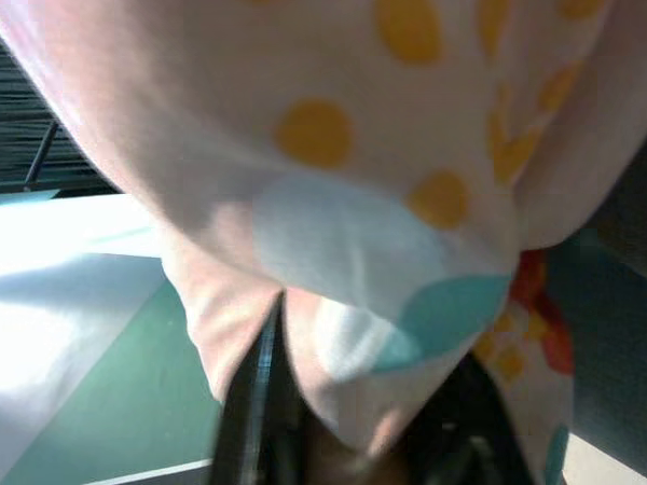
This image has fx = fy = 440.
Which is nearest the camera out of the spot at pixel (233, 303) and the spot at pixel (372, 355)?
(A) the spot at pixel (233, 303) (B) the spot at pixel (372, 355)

B

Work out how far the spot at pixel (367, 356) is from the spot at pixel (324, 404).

1.0 cm

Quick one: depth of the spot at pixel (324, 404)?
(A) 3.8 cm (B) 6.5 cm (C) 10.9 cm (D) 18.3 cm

B

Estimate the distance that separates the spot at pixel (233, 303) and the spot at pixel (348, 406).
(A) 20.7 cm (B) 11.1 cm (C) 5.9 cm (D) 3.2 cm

C

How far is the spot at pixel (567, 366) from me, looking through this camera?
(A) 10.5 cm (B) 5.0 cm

A

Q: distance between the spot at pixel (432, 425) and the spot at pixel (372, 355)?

1.5 cm

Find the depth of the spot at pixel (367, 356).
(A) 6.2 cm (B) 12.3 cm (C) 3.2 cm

A

